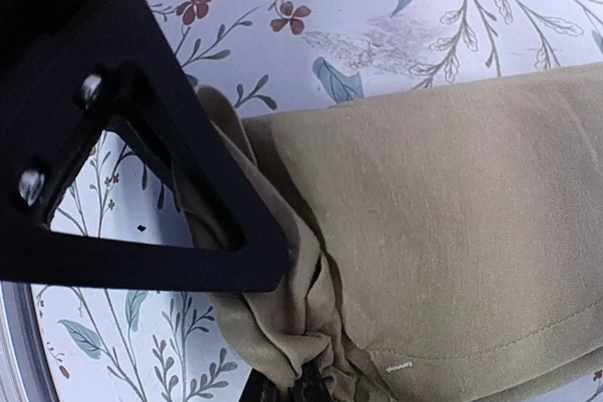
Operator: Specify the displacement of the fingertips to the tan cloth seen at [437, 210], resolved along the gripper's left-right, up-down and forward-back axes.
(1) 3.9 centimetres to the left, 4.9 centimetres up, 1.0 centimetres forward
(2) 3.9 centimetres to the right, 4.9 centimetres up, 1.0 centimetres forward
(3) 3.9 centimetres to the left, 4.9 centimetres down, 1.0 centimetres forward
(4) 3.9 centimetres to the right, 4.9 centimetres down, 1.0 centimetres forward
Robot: (2)
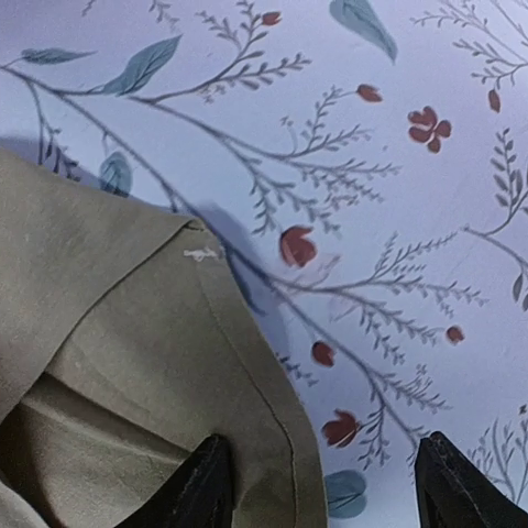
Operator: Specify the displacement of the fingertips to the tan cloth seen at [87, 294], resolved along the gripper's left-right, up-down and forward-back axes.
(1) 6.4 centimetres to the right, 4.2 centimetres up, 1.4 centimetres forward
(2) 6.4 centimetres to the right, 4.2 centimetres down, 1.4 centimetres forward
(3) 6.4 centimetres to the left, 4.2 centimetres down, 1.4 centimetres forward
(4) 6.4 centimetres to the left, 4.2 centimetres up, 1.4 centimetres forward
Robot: (4)
